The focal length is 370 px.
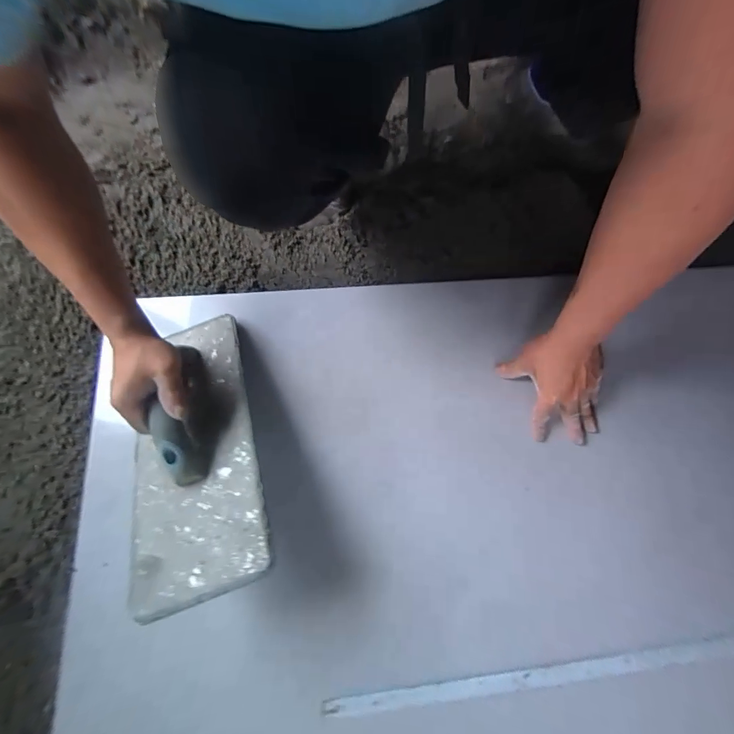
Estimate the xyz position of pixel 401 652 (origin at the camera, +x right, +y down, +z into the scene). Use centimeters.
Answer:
(4.3, 35.3, 45.2)

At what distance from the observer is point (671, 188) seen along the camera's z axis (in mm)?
239

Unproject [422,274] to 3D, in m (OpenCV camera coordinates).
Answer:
(0.085, -0.143, 0.564)

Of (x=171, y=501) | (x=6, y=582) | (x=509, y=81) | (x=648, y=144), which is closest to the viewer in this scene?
(x=648, y=144)

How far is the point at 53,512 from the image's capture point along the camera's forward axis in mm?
496

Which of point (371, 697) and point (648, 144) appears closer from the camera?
point (648, 144)

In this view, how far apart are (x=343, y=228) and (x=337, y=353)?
0.669ft

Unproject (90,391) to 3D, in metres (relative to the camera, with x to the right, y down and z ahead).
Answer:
(-0.400, 0.036, 0.529)

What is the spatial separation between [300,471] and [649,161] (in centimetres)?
47.6

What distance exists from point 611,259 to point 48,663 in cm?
74.9

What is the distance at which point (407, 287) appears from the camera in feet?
1.817

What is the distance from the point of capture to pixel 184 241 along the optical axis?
592 millimetres

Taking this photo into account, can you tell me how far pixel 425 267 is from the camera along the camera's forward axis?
1.857 ft

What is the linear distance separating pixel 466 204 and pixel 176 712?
780 millimetres

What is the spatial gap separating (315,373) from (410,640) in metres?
0.363

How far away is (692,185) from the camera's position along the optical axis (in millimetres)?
230

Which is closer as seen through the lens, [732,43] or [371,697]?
[732,43]

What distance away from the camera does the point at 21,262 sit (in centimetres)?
58.8

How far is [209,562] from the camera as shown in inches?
14.08

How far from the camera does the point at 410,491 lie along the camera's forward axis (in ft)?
1.687

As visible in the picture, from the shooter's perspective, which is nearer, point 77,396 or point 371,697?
point 371,697

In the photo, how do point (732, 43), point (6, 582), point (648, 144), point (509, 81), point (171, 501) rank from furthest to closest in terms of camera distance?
point (509, 81), point (6, 582), point (171, 501), point (648, 144), point (732, 43)

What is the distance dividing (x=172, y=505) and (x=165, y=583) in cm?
7.4
